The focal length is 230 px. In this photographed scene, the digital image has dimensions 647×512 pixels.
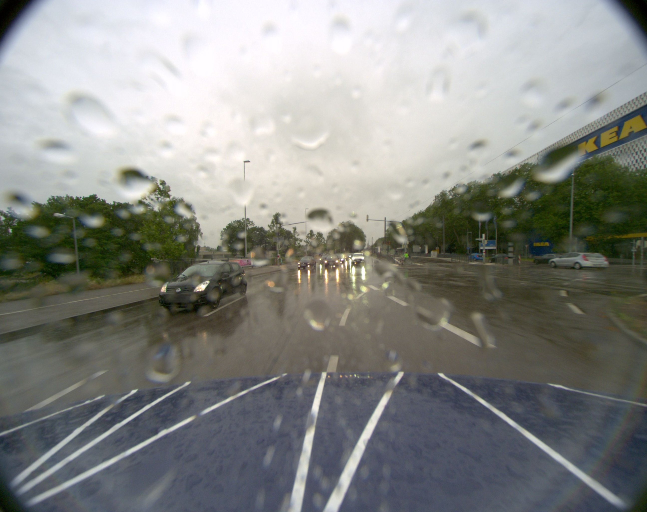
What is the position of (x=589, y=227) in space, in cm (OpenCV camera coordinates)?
(3975, -465, 3414)

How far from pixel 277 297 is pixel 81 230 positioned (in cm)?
3820

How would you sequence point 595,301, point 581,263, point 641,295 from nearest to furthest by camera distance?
point 595,301 → point 641,295 → point 581,263

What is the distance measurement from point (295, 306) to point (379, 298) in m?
3.14

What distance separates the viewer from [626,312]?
5510 mm

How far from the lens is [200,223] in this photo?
180 feet

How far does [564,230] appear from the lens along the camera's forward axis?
1415 inches

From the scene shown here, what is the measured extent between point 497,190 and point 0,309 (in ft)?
231

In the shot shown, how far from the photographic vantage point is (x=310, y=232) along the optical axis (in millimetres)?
63277

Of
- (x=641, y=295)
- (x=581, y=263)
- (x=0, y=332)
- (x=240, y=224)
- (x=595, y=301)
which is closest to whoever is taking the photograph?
(x=0, y=332)

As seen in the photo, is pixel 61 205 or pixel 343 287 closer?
pixel 343 287

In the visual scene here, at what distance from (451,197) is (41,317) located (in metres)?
72.6

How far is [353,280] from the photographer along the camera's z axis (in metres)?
14.2

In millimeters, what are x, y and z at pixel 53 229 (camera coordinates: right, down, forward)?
(-34698, -3732, 29042)

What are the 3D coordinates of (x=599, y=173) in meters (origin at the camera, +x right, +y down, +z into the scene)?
(40.66, -12.60, 33.68)

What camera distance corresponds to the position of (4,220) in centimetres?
2711

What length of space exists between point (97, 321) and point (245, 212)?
2056 cm

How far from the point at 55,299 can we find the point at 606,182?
5917 cm

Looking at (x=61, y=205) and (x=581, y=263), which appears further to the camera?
(x=61, y=205)

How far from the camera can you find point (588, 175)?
3445 centimetres

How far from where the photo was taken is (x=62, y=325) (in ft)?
19.2

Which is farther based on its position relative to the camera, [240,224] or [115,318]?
[240,224]

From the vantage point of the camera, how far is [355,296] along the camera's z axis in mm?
8977
